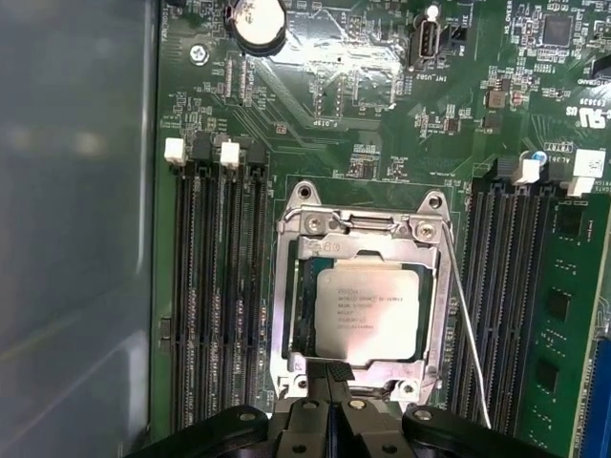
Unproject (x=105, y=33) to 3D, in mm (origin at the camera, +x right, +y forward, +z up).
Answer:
(-62, 117, 63)

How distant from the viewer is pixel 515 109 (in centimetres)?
16.1

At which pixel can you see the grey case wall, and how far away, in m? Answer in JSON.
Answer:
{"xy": [77, 239], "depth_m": 0.110}

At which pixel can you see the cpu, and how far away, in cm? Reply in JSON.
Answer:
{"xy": [368, 313], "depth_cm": 16.0}

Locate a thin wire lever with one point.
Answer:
(470, 334)

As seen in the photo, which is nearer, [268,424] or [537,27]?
[268,424]

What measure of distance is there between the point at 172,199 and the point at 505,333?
0.158m

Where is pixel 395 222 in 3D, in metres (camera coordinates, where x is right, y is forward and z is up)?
(0.039, 0.159, 0.005)

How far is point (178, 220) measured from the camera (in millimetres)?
159

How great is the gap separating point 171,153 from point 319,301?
8.3 centimetres

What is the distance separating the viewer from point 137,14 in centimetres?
13.9

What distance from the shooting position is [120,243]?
138 millimetres

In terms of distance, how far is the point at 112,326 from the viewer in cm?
13.6

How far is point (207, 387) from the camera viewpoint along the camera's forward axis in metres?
0.169

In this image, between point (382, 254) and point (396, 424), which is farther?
point (382, 254)

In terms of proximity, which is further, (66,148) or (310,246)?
(310,246)

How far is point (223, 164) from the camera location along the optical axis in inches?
5.60

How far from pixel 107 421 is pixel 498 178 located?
17.7cm

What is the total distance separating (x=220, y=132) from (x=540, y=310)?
158 millimetres

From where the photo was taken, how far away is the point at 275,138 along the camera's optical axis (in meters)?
0.159
